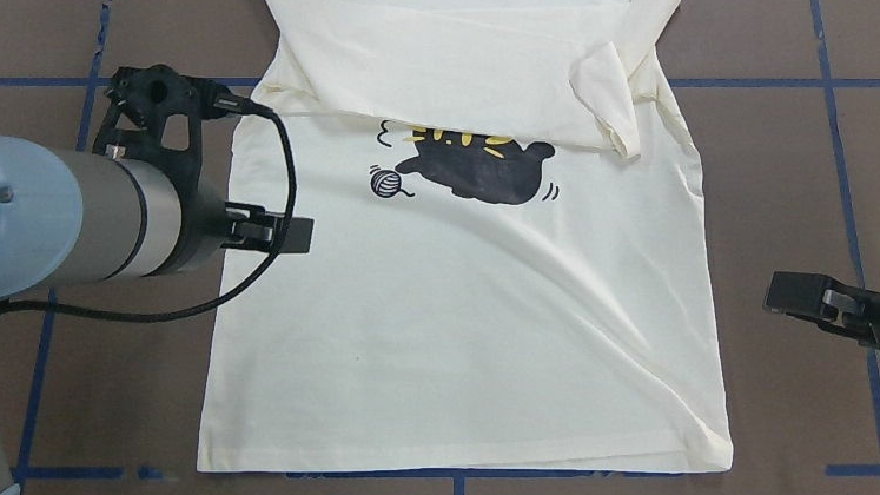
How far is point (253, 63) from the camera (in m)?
0.901
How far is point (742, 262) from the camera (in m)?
0.828
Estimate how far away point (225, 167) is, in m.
0.862
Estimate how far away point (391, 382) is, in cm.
78.5
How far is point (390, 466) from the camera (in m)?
0.758
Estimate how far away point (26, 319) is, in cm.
80.2
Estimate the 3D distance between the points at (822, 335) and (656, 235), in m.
0.185
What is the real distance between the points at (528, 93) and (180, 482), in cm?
51.1
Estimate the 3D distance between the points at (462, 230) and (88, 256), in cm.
43.8
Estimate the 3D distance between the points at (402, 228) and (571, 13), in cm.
31.1
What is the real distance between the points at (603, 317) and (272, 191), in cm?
36.0
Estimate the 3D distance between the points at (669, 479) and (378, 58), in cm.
51.8
